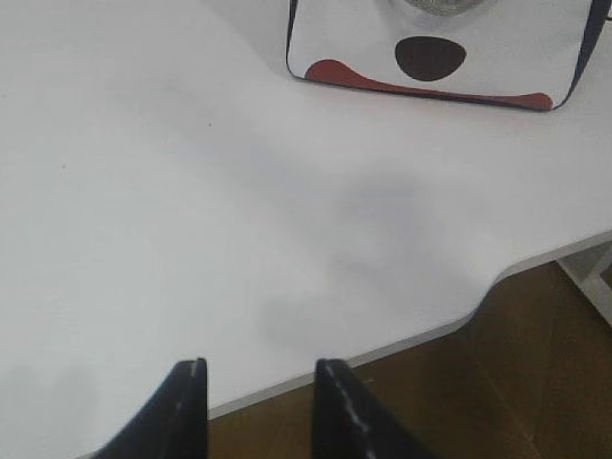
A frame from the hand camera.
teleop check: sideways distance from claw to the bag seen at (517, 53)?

About 19.9 cm to the right, I think.

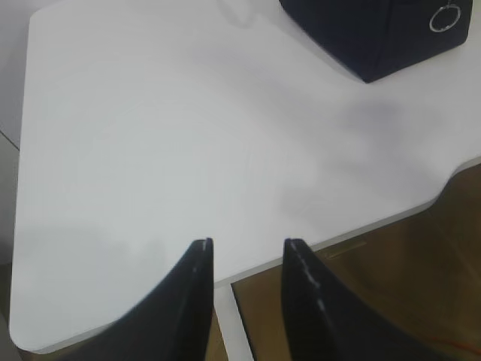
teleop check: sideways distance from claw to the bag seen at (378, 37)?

About 13.9 cm to the right, I think.

